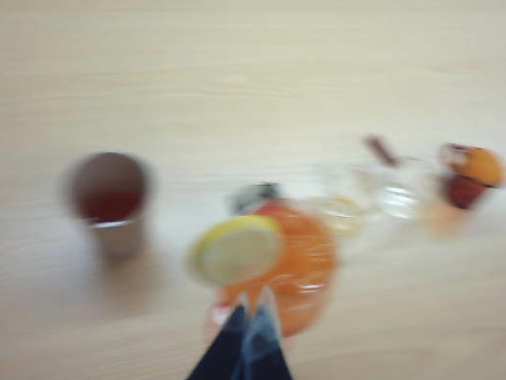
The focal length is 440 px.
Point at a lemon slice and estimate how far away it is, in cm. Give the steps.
Position in the image: (239, 249)
Edges: (189, 262), (279, 238)
Span in the image = sqrt((279 - 189)^2 + (262 - 238)^2) = 93 px
Physical span: about 5.1 cm
Distance from the camera = focal length * physical span / span in the image = 440 * 5.1 / 93 = 24.1 cm
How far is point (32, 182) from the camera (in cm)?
46.4
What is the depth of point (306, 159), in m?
0.56
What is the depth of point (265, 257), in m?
0.26
